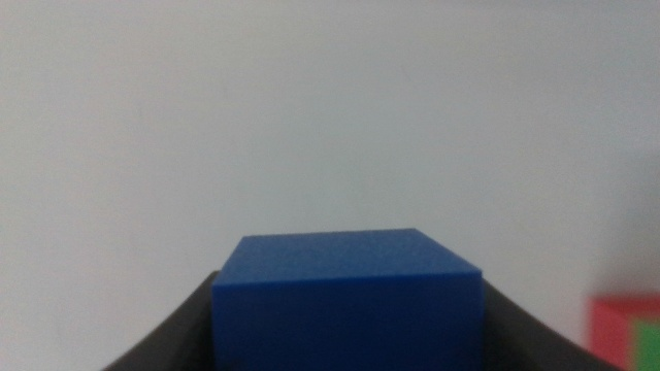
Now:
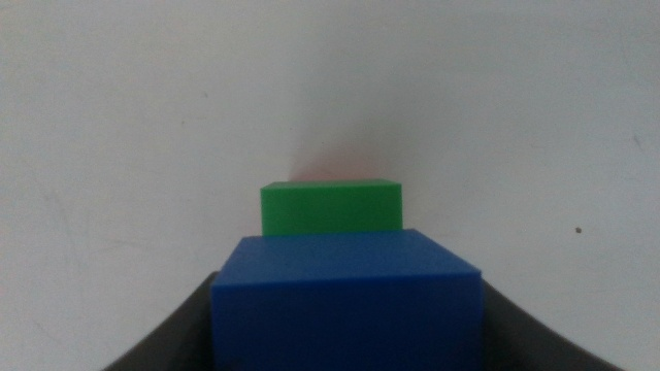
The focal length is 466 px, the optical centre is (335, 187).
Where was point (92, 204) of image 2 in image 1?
hidden
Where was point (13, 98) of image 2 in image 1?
hidden
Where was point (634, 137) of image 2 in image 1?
out of view
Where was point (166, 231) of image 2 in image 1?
hidden
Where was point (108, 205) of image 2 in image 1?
hidden
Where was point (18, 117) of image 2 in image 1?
hidden
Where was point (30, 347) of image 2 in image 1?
out of view
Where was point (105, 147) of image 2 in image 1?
hidden
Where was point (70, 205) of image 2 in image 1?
hidden
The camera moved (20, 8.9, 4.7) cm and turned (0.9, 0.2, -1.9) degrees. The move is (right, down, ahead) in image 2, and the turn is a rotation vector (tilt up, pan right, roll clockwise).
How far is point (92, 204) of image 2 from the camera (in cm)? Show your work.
Same point in image 1: hidden, so can't triangulate
Estimated depth ≈ 25.9 cm
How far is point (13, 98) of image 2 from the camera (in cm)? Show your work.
Same point in image 1: hidden, so can't triangulate
Estimated depth ≈ 25.7 cm
